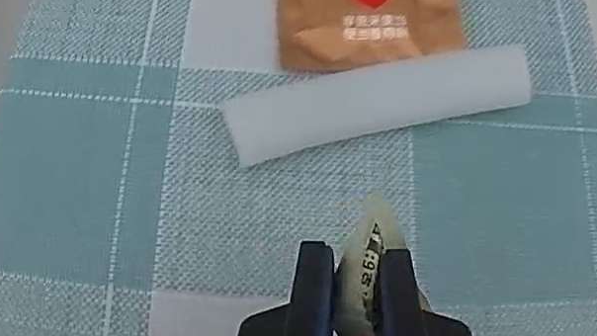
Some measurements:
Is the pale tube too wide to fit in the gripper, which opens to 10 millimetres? Yep.
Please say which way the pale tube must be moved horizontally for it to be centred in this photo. Left.
